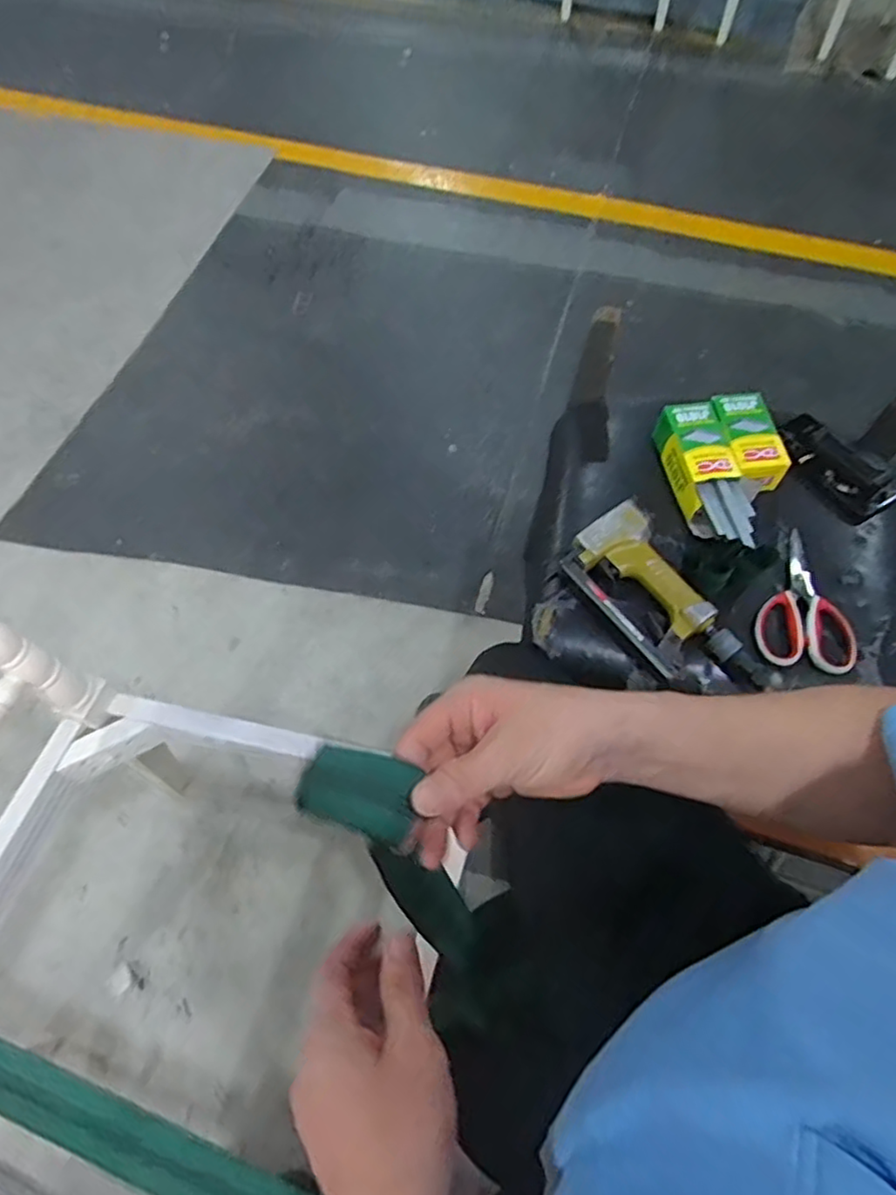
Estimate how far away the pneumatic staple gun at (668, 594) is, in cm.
72.0
